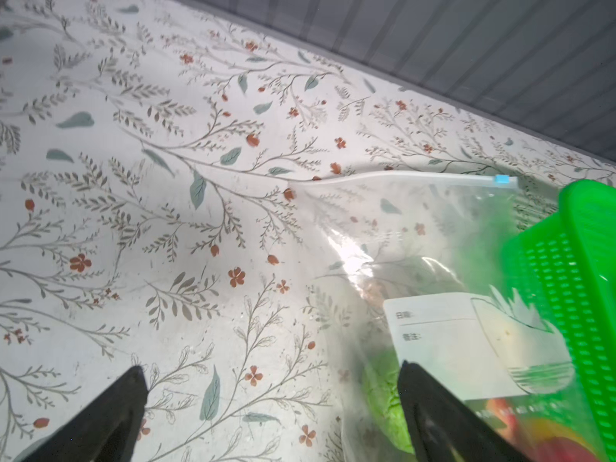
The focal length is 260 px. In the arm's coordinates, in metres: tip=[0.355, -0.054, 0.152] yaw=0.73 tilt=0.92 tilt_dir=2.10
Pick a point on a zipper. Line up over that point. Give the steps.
Zipper: pixel (403, 176)
Spot straight below the gripper: (228, 368)
Error right in the picture ≈ 0.218 m
Error up in the picture ≈ 0.211 m
Picture right, in the arm's axes = (cos(yaw), sin(yaw)) = (cos(0.73), sin(0.73)) = (0.745, 0.667)
Picture up, in the arm's axes = (-sin(yaw), cos(yaw)) = (-0.667, 0.745)
Move = error right × picture right + error up × picture up = 0.218 × (0.745, 0.667) + 0.211 × (-0.667, 0.745) = (0.022, 0.303) m
Goal = tip + move = (0.355, -0.054) + (0.022, 0.303) = (0.377, 0.249) m
Length of the move = √(0.022² + 0.303²) = 0.304 m
Already lined up (within 0.02 m)? 0.304 ≥ 0.02, so no
